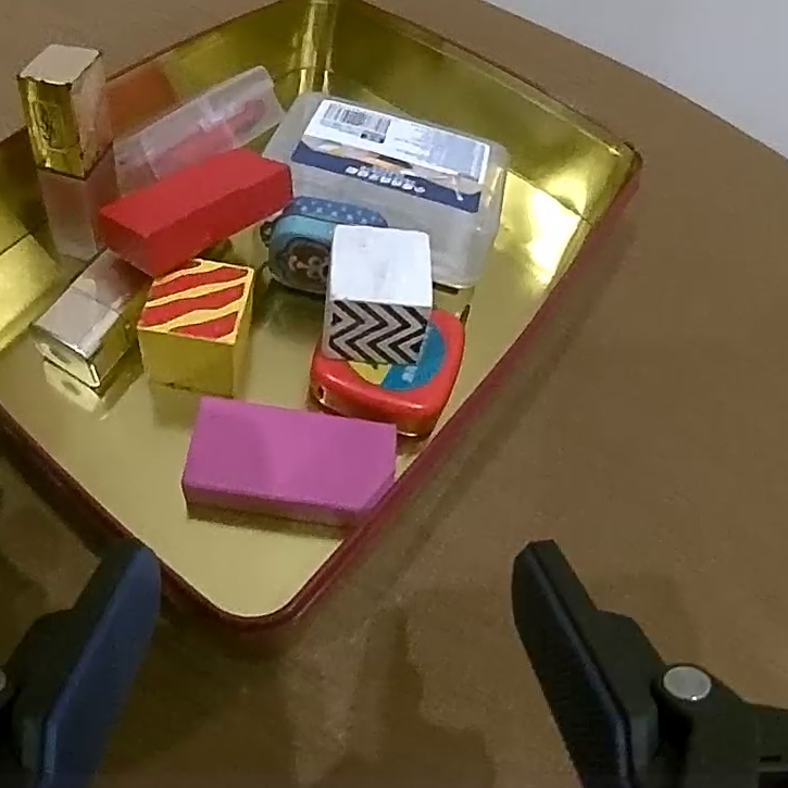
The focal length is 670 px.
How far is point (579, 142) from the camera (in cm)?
25.9
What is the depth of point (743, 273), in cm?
28.4
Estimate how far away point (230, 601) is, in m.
0.18
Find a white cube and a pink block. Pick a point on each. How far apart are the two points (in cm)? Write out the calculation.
White cube: at (377, 282), depth ~ 19.1 cm
Pink block: at (263, 459), depth ~ 19.2 cm
Offset across the image ~ 6.1 cm
Depth offset = 19.2 - 19.1 = 0.1 cm
Distance = sqrt(offset across the image**2 + depth offset**2) = sqrt(6.1**2 + 0.1**2) = 6.1 cm
